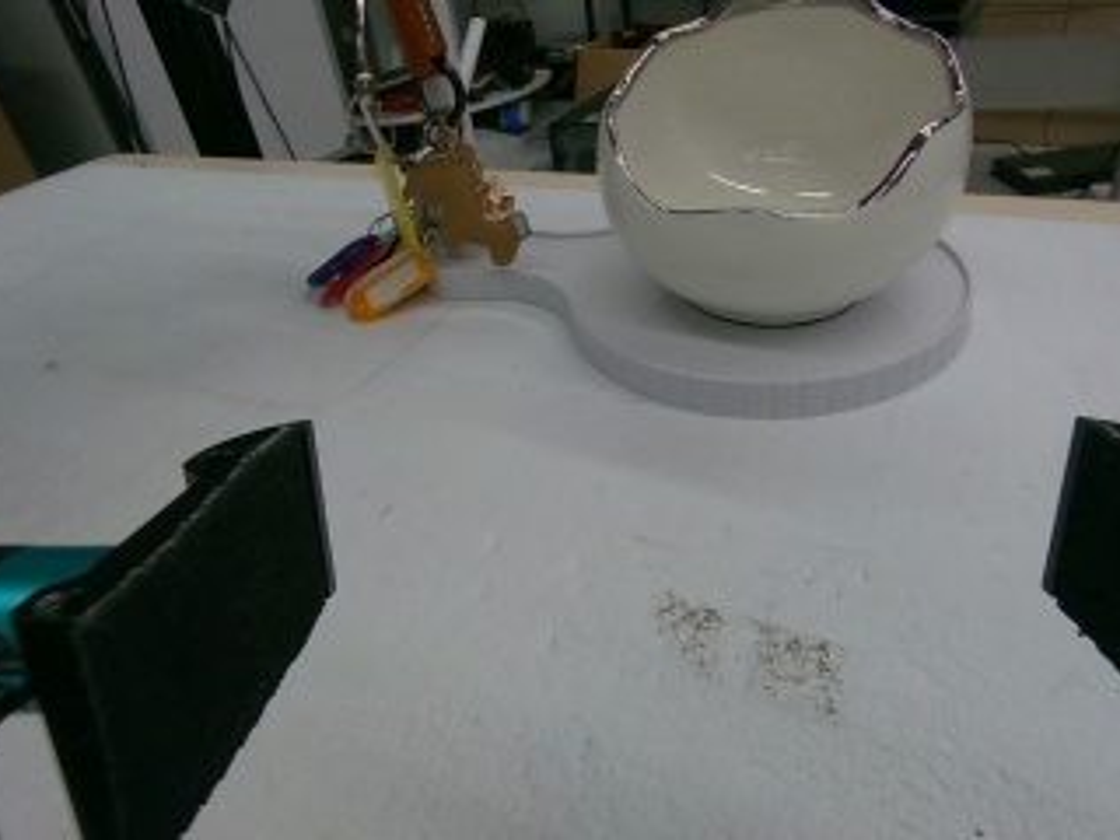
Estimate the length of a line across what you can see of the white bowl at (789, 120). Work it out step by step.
True size ≈ 12.3 cm
Opposite edges: (600, 162), (964, 162)
Size in pixels = 964 - 600 = 364 px
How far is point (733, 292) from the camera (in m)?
0.267
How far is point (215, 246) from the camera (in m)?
0.453
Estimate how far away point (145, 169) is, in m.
0.602
